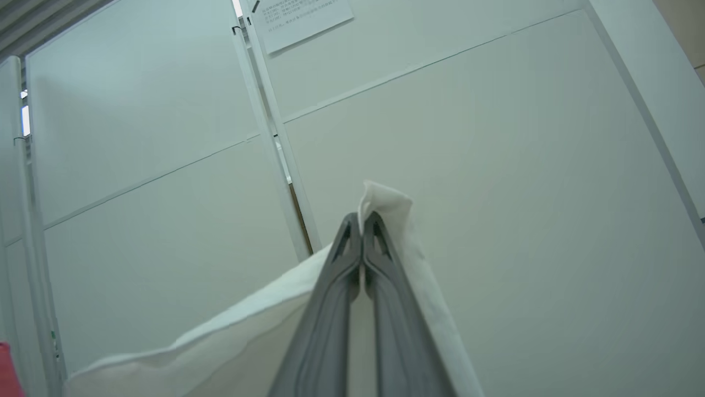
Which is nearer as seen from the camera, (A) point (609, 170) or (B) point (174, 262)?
(A) point (609, 170)

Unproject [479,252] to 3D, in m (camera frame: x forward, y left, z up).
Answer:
(0.728, -0.342, -0.148)

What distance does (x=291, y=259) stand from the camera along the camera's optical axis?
81.5 cm

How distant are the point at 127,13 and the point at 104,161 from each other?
61.4 cm

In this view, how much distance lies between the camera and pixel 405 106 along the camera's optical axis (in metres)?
0.812

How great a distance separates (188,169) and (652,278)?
4.506 feet

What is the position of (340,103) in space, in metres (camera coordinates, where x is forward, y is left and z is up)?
(0.847, 0.037, 0.292)

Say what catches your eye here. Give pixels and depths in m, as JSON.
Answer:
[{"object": "wall panels", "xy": [496, 166], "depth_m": 0.750}]

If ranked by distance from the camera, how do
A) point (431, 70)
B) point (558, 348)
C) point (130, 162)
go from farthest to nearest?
point (130, 162) → point (431, 70) → point (558, 348)

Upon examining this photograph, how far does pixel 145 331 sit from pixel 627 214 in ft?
4.786

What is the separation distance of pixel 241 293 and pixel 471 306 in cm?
66.3

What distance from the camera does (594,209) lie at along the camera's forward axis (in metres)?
0.697

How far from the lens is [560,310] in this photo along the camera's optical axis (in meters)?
0.678

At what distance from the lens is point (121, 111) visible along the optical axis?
0.984 m

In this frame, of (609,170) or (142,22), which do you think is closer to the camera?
(609,170)

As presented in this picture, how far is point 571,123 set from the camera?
734 millimetres

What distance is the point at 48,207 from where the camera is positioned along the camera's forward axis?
995 millimetres

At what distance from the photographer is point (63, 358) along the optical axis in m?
0.896
